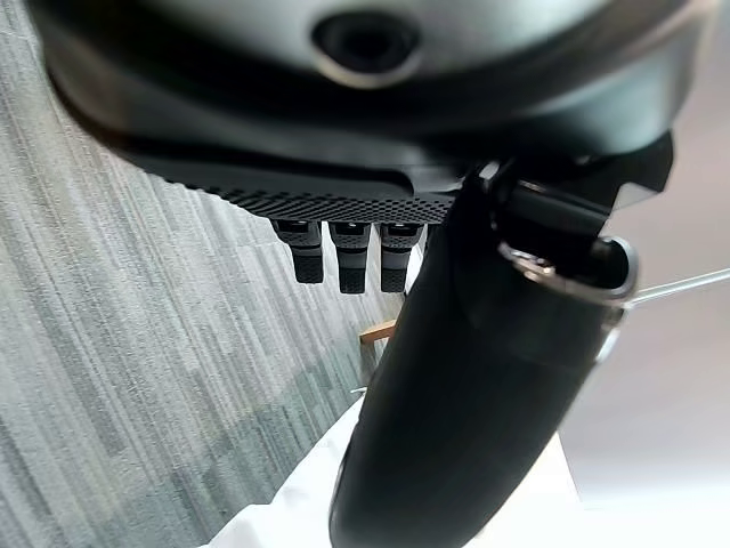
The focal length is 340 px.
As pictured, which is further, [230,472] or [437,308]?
[230,472]

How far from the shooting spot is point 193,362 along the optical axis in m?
0.82

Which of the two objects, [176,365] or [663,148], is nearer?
[663,148]

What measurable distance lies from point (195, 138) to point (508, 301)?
6.5cm

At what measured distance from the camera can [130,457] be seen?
26.01 inches

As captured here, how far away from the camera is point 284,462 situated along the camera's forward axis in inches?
39.49

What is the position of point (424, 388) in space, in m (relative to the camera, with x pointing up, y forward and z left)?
(-0.023, 0.078, -0.010)

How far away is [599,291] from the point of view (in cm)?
6.7

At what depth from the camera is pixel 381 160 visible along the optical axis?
0.222 ft

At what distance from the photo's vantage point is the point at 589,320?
66 millimetres

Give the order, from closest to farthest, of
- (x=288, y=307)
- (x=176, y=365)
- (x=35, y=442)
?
(x=35, y=442) → (x=176, y=365) → (x=288, y=307)

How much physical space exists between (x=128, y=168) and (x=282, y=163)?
954 mm

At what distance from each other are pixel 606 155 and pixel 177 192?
40.66 inches

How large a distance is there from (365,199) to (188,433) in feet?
2.86

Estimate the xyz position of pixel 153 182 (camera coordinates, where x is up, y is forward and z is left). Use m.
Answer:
(0.257, 0.846, 0.558)

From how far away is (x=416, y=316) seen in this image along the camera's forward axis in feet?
0.26

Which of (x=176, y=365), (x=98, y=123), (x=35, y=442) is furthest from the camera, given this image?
(x=176, y=365)

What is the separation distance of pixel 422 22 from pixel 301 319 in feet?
4.01

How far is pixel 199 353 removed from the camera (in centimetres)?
84.0

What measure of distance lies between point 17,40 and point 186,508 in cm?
99.4

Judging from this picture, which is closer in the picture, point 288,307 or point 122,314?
point 122,314

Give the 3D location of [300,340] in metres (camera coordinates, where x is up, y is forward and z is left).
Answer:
(-0.184, 1.190, 0.279)

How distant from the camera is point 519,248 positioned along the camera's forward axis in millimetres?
72
